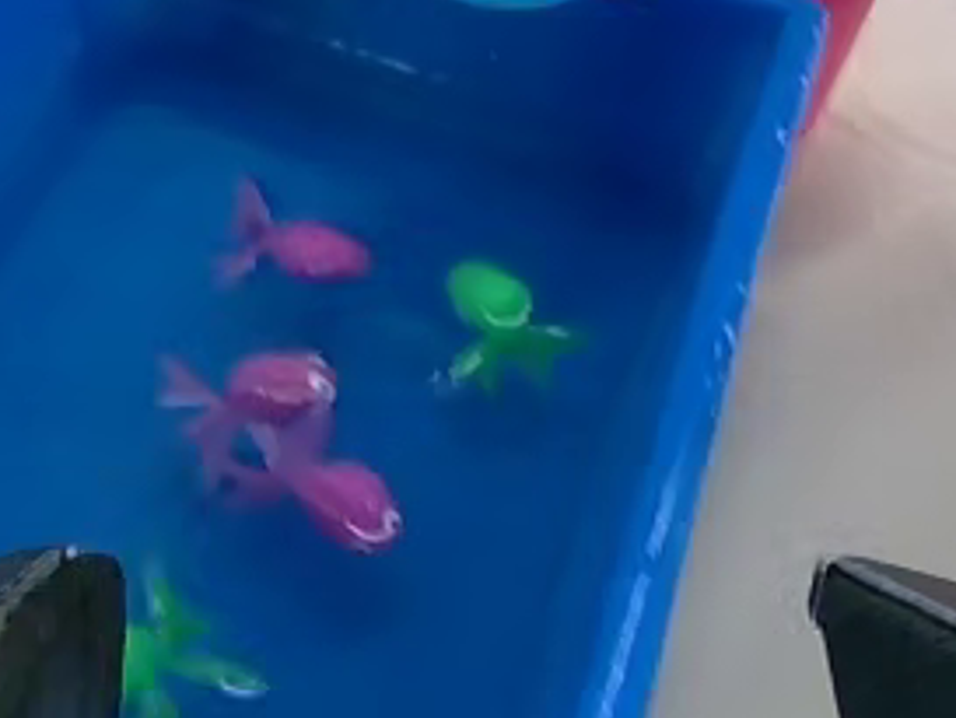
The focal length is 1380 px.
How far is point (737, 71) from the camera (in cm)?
34.6
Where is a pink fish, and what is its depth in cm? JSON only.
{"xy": [274, 390], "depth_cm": 30.8}
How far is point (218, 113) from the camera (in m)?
0.396
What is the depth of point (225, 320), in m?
0.336
